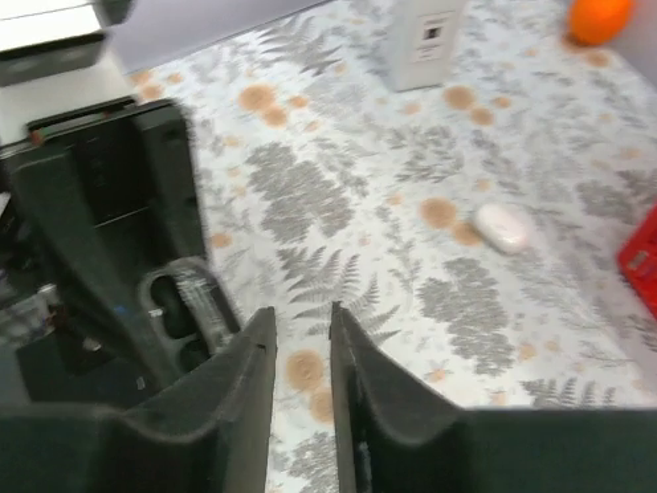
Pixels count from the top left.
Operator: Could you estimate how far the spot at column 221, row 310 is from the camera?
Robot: 21.8 centimeters
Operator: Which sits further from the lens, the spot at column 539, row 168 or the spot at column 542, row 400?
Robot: the spot at column 539, row 168
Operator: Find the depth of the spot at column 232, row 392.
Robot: 8.6 centimeters
